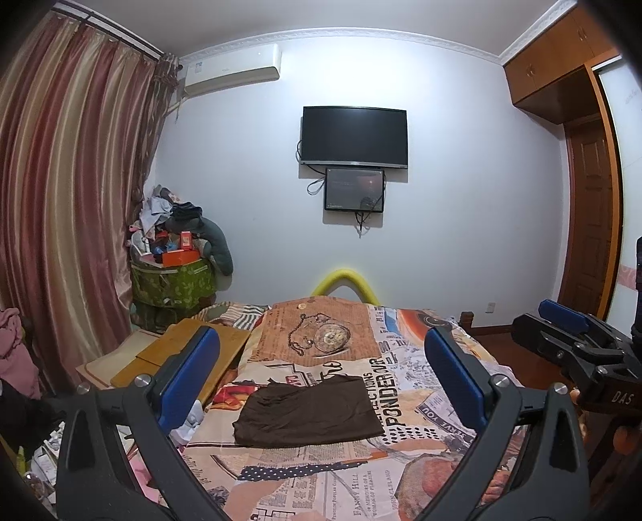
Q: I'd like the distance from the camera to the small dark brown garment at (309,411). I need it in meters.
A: approx. 0.41 m
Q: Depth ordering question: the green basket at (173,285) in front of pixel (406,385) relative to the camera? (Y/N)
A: N
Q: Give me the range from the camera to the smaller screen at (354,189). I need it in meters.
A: approx. 1.53 m
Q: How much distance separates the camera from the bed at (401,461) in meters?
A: approx. 0.26 m
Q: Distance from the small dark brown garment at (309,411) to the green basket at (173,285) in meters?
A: approx. 1.32 m
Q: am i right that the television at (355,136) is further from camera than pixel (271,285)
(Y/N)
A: N
